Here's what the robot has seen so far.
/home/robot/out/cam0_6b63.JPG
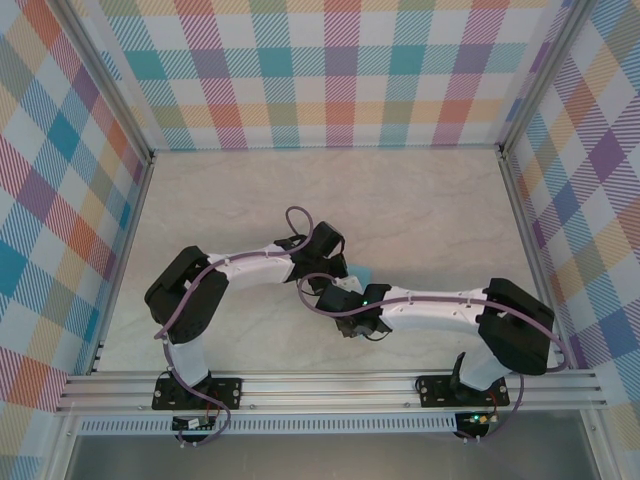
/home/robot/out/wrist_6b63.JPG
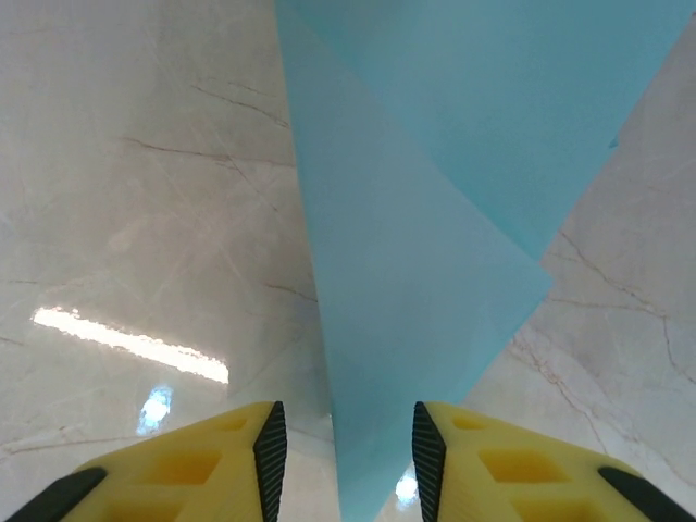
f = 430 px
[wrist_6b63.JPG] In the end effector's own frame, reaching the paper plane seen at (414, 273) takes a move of 0.018 metres right, 0.017 metres up and 0.038 metres forward.
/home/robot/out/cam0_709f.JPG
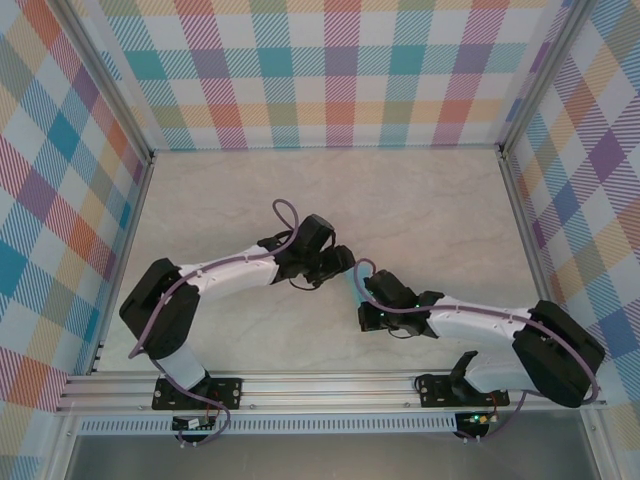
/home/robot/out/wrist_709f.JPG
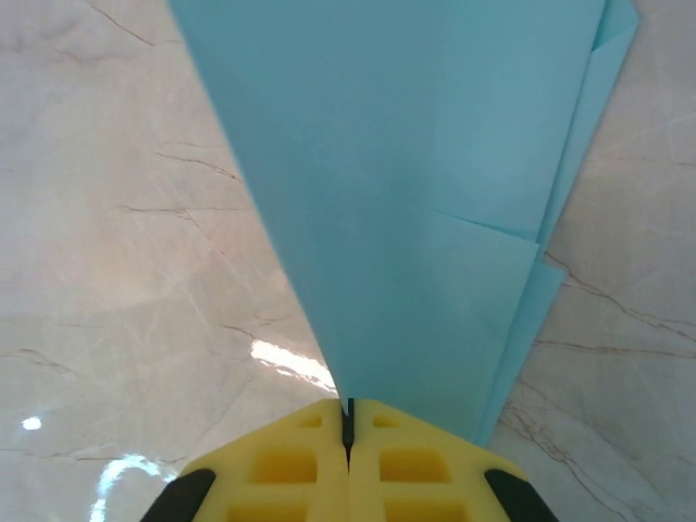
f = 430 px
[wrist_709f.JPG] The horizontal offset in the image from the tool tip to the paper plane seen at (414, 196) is 0.014 metres right.
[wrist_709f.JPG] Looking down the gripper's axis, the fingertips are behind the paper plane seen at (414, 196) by 0.025 metres.
